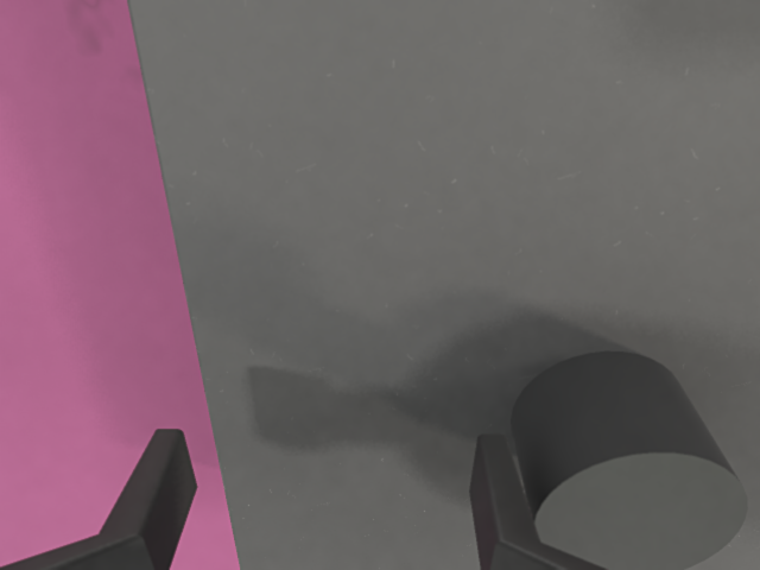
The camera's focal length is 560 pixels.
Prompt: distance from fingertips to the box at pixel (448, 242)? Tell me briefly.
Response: Estimated at 5.3 centimeters.

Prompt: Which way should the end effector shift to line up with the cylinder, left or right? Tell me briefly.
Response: Easy: right.

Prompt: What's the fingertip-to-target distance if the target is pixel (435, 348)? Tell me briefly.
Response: roughly 3.5 centimeters

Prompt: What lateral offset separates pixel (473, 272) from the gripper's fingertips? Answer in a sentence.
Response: That's 3.0 centimeters to the right.

